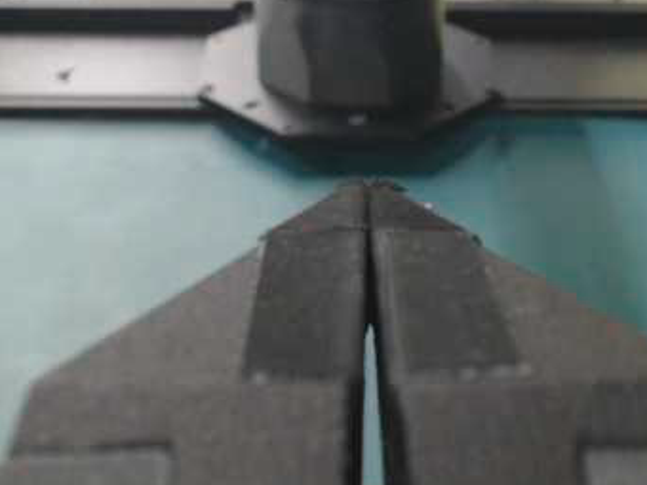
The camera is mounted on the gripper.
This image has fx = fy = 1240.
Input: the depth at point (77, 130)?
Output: Estimated at 632 millimetres.
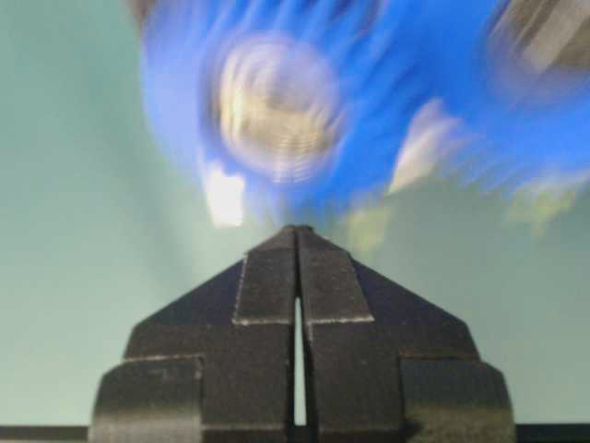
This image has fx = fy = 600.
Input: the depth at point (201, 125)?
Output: Estimated at 145 millimetres.
